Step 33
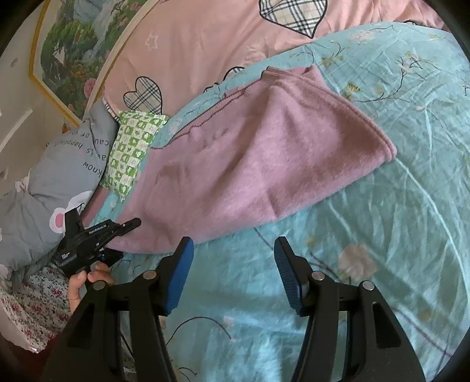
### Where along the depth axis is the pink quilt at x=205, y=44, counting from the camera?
36.9 cm

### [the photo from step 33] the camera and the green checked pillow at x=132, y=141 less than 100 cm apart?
yes

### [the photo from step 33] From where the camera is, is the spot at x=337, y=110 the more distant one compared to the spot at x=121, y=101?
no

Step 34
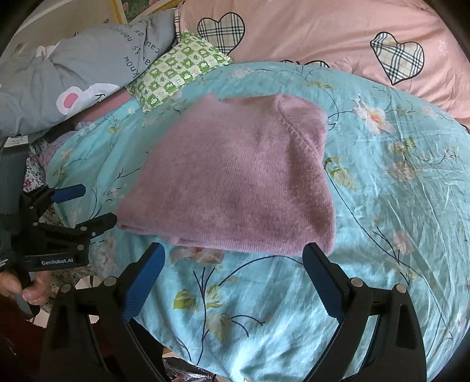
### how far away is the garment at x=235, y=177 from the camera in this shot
15.6 cm

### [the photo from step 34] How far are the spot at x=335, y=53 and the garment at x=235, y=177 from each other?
49.2 cm

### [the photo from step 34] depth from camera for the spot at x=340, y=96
30.8 cm

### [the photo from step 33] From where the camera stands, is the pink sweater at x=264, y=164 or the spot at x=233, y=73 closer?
the pink sweater at x=264, y=164

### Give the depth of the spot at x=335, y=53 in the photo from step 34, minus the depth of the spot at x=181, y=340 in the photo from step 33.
16.6 cm

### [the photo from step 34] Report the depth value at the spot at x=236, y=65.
48.2 cm

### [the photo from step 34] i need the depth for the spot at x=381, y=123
26.1 cm

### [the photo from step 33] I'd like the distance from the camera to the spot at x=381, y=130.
13.5 cm

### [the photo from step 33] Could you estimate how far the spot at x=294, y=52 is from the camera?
31.5 cm

